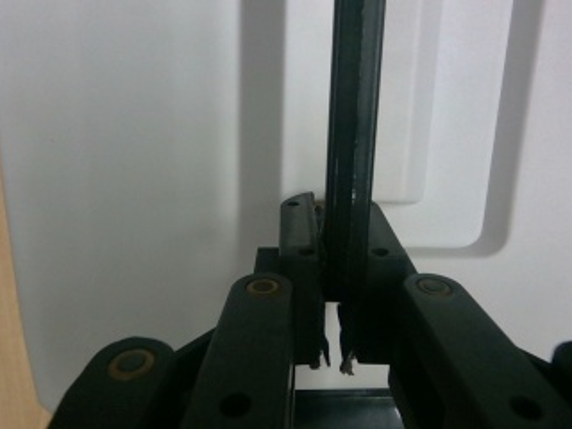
Say whether the thin black handle at <349, 134> is located less than 2 in from the camera that shot this. True or false?
=> False.
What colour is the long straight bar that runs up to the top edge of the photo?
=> The bar is black.
Now find how far the thin black handle at <349, 134> is from the point at <134, 179>. Give it in inches. Leave out the unit.
=> 4.2
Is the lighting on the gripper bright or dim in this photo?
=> The gripper is dimly lit and looks mostly dark.
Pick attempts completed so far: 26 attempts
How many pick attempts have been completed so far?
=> 26 attempts have been completed so far.
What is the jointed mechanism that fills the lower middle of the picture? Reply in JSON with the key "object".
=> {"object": "robot gripper"}
